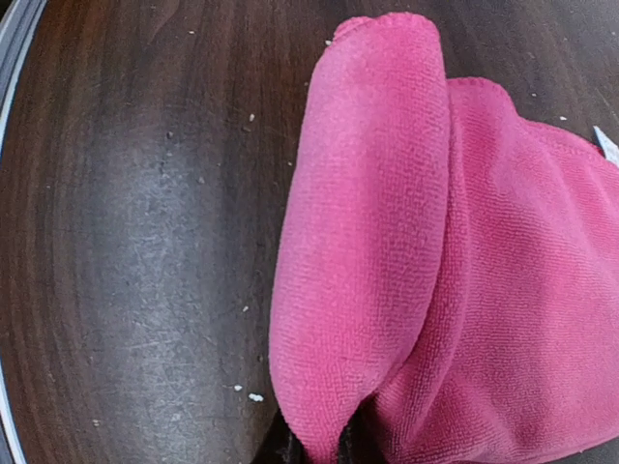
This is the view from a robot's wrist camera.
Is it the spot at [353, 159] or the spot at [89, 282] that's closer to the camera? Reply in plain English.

Comparing the spot at [353, 159] with the spot at [89, 282], the nearer to the camera is the spot at [353, 159].

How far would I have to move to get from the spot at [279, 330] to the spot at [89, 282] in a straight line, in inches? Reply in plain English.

Taking depth into account, the spot at [279, 330] and the spot at [89, 282] are 3.3 in apart.

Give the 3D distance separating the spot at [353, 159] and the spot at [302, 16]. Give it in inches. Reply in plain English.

Measured point to point, the spot at [353, 159] and the spot at [302, 16] are 4.0 in apart.

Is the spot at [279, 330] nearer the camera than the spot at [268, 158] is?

yes

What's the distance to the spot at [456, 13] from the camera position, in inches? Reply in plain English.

From where the picture was taken, the spot at [456, 13] is about 5.3 in away.

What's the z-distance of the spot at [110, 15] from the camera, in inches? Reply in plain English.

Seen from the camera, the spot at [110, 15] lies at a depth of 4.8 in.

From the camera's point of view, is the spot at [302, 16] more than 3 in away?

yes

